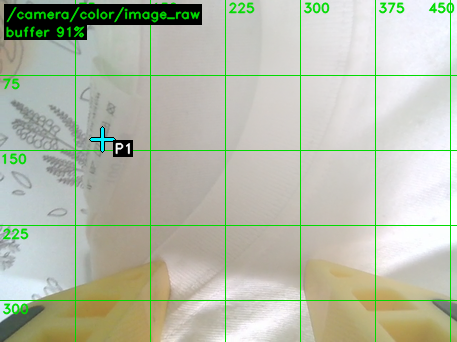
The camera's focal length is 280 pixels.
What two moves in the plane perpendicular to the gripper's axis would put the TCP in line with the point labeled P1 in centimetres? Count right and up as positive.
[-4.0, 4.5]

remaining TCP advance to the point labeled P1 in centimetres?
0.8

